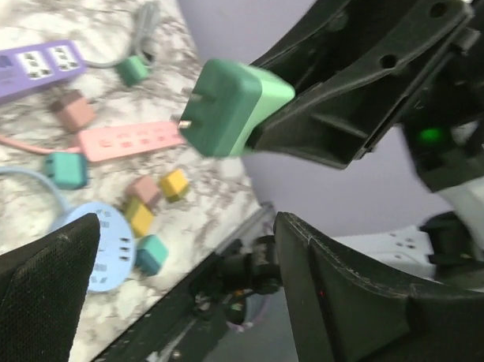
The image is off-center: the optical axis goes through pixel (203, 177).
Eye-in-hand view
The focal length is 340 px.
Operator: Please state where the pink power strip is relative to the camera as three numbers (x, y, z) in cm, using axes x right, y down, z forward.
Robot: (-12.9, -4.7, 47.6)
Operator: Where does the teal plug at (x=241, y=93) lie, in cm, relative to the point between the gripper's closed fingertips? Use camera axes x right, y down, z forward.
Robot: (2.3, -5.4, -0.4)
